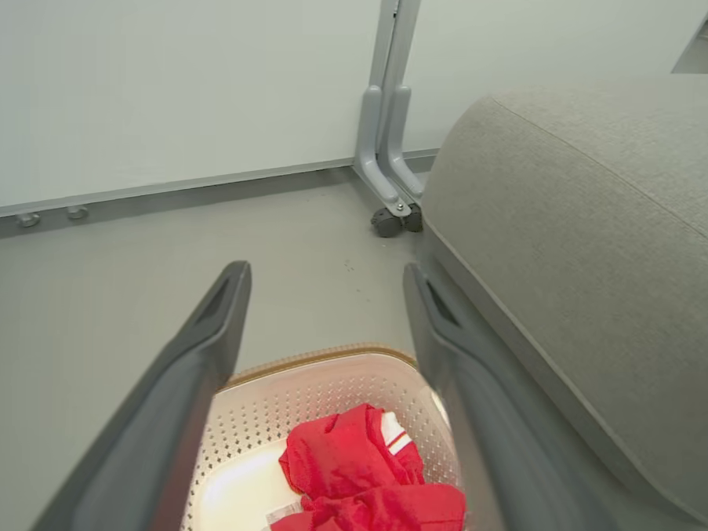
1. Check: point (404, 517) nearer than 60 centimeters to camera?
yes
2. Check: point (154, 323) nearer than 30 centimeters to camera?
no
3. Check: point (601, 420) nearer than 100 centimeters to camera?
yes
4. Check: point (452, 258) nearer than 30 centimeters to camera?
no
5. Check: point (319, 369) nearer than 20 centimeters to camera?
no
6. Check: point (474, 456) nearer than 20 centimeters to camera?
yes
